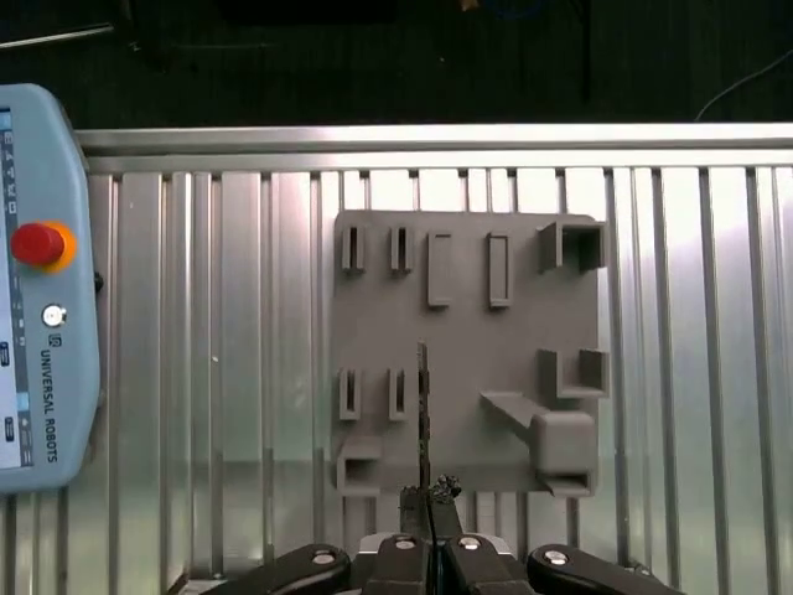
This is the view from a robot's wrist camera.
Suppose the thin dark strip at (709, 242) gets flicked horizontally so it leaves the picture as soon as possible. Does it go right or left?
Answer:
right
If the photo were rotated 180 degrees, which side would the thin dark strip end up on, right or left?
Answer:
left
